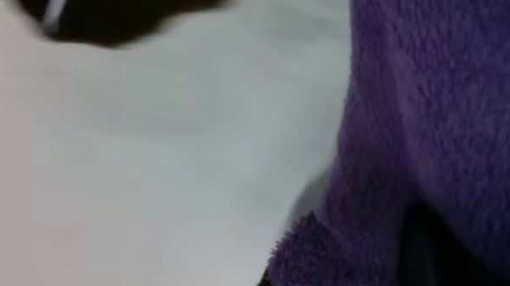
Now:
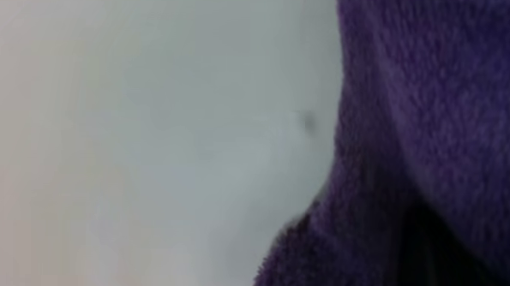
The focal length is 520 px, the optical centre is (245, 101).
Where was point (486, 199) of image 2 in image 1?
moved
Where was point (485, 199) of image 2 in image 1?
moved
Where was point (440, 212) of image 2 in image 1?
on the gripper
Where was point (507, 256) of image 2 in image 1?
on the gripper
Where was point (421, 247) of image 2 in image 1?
on the gripper
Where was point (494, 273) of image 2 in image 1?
on the gripper
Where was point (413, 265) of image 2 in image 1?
on the gripper
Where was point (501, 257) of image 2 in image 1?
on the gripper
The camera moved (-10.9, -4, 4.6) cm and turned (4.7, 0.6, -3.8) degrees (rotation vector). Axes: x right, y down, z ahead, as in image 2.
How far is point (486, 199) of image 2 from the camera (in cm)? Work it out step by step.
Same point in image 1: it moved, so can't triangulate
Depth ≈ 11.6 cm
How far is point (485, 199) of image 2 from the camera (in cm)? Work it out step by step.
Same point in image 1: it moved, so can't triangulate
Depth ≈ 11.6 cm
